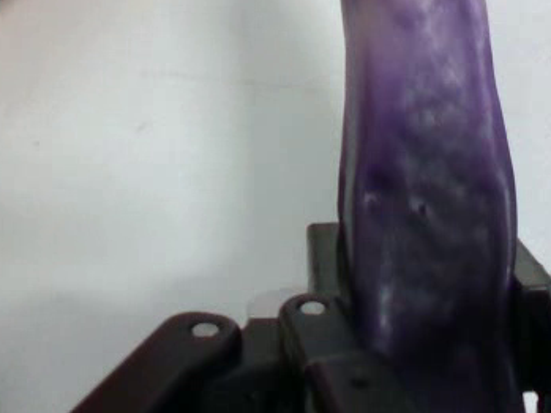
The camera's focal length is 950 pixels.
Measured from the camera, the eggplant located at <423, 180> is 6.2 inches away.
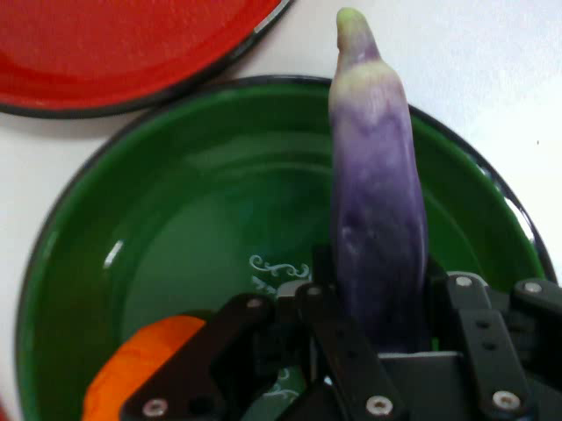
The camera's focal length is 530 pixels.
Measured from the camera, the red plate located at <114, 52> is 9.5 inches away.
